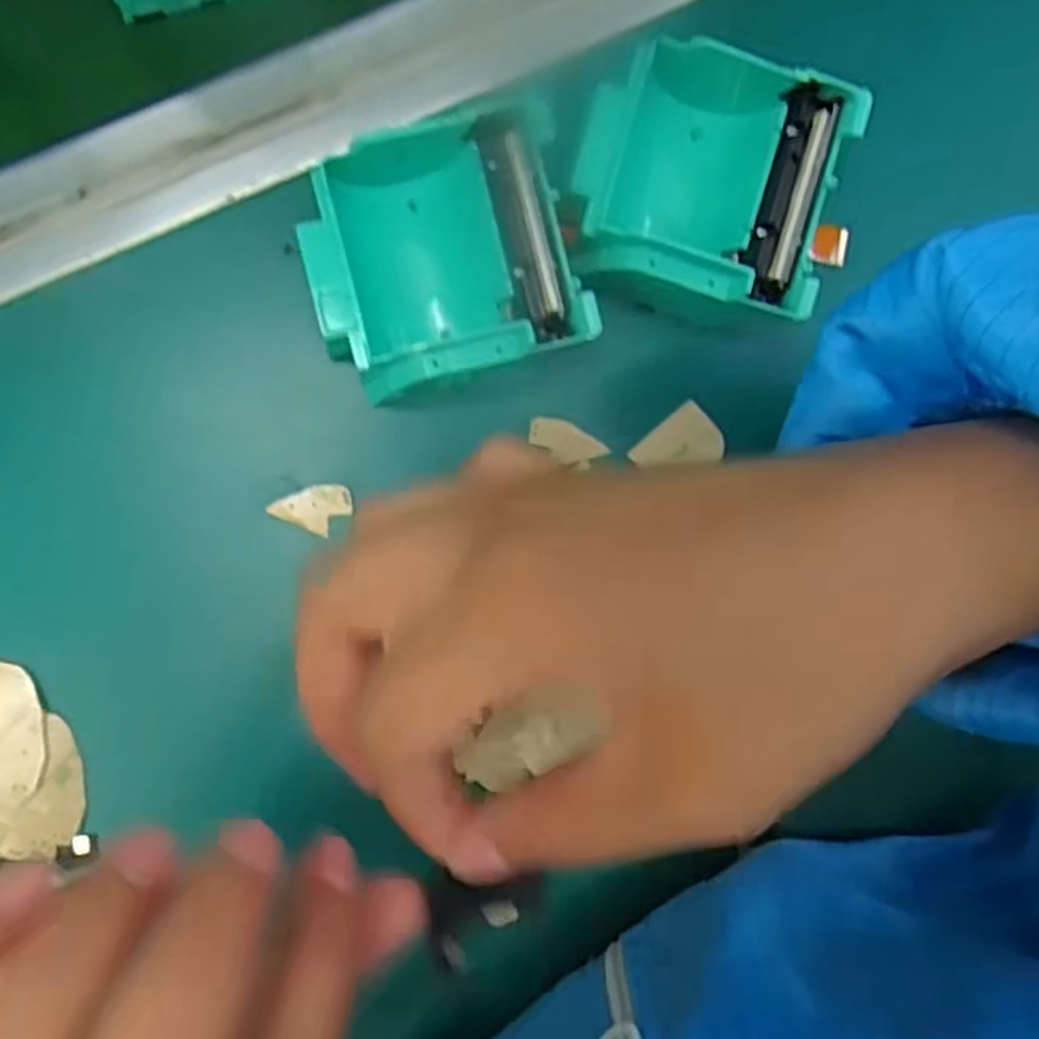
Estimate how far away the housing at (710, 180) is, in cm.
27.8
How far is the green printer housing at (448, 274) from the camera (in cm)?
27.4
